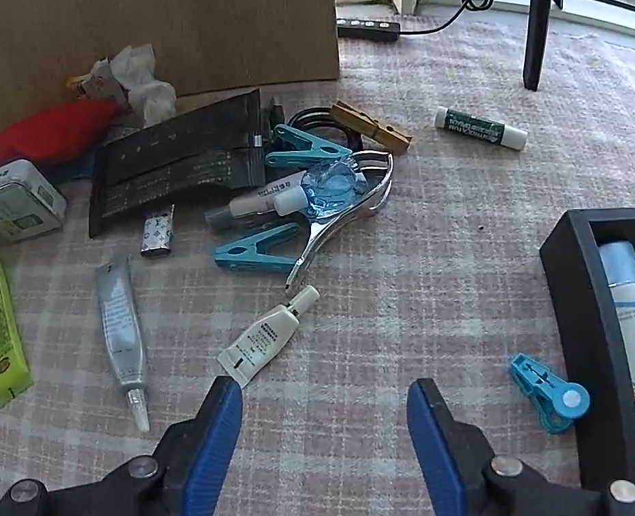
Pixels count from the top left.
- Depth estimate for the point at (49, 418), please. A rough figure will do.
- 22 cm
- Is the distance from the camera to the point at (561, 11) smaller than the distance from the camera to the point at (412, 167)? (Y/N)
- N
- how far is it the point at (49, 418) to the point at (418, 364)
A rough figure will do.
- 24 cm
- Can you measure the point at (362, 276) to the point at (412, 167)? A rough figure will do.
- 9 cm
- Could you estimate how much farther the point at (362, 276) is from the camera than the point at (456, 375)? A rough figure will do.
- 3 cm
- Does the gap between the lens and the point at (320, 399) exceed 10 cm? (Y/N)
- Y
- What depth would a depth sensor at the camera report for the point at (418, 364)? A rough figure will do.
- 22 cm
